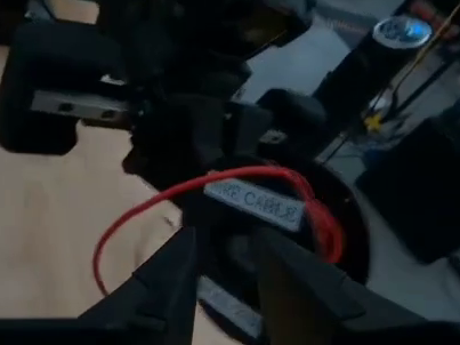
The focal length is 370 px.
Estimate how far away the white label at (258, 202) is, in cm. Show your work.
Actual size ~ 4.0 cm
Edges: (206, 185), (301, 217)
Size in pixels = sqrt((301 - 206)**2 + (217 - 185)**2) = 100 px
Distance from the camera = focal length * actual size / size in pixels = 370 * 4.0 / 100 = 14.8 cm
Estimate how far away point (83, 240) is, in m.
0.460
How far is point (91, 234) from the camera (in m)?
0.470
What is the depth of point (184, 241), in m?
0.092
